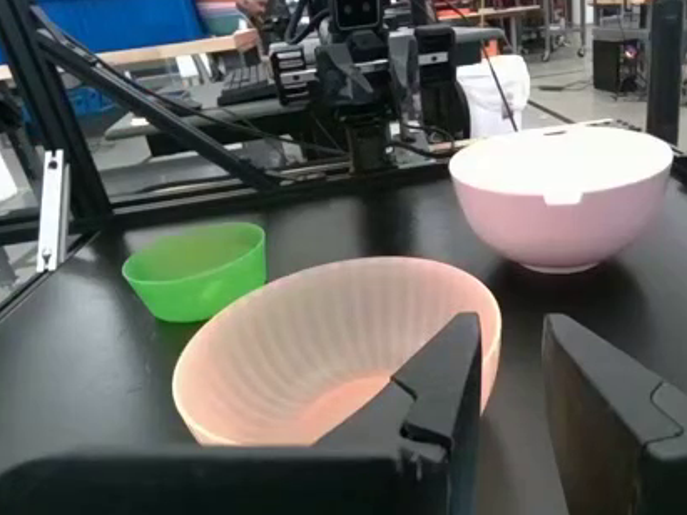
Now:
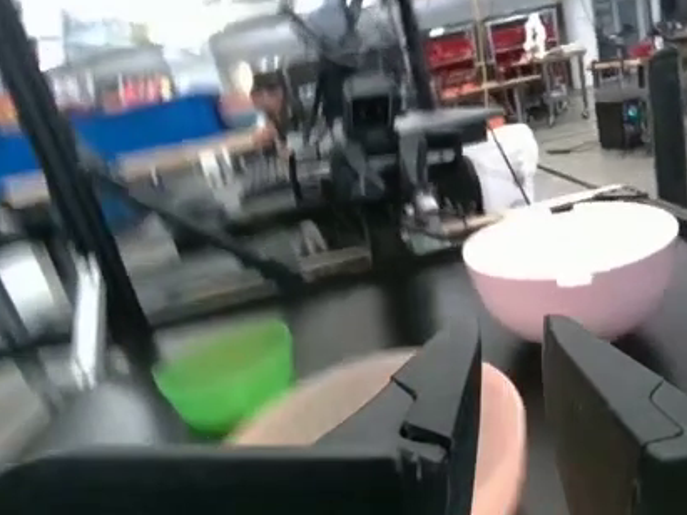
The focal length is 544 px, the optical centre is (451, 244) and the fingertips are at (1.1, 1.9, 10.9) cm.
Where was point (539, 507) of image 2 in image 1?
[509, 415]
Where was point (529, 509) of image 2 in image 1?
[498, 414]
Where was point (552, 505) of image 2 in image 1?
[528, 422]
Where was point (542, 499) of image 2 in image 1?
[514, 405]
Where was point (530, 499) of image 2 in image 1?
[500, 405]
